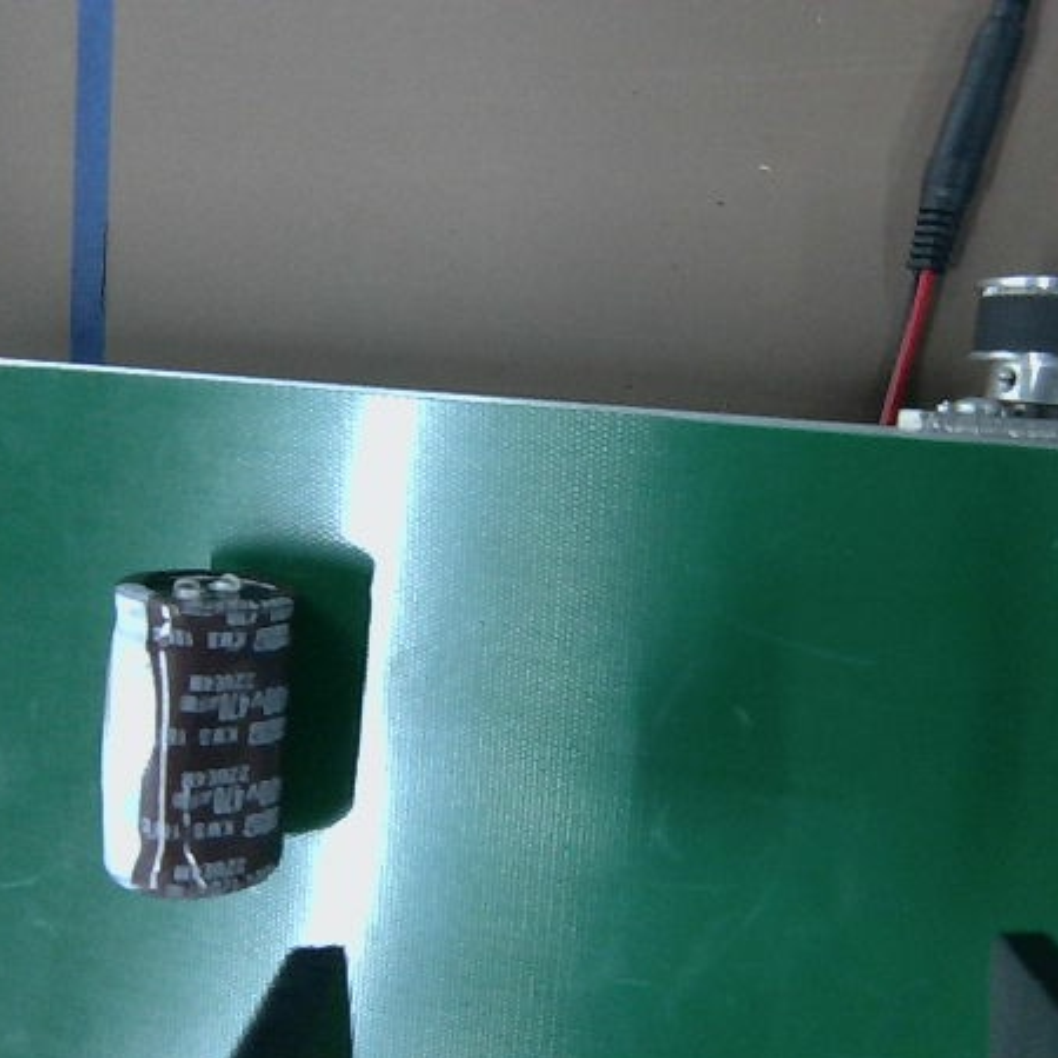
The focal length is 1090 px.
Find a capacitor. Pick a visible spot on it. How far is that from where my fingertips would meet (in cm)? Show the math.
Where the fingertips would meet: at (663, 965), depth ≈ 16.0 cm
Capacitor: at (196, 680), depth ≈ 18.3 cm
Ahead = object depth - fingertip depth = 18.3 - 16.0 = 2.3 cm
Right of the fingertips ≈ -7.7 cm
Down from the fingertips ≈ -3.9 cm
Straight-line distance = sqrt(ahead^2 + right^2 + down^2) = sqrt(2.3^2 + (-7.7)^2 + (-3.9)^2) = 8.9 cm
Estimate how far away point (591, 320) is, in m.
0.25
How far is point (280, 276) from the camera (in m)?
0.27
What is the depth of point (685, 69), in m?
0.24
